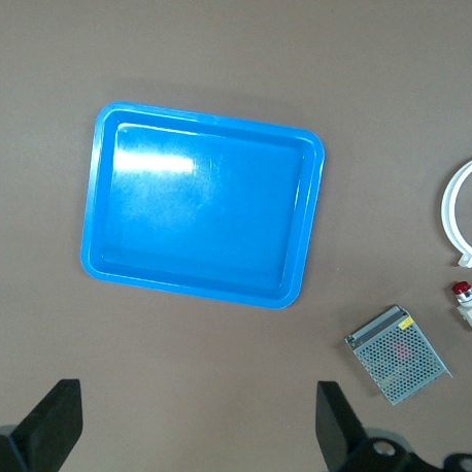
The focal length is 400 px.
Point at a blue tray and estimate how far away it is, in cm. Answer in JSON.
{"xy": [201, 205], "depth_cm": 61.4}
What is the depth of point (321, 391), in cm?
14.0
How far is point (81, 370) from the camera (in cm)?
65.7
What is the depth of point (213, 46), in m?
0.585
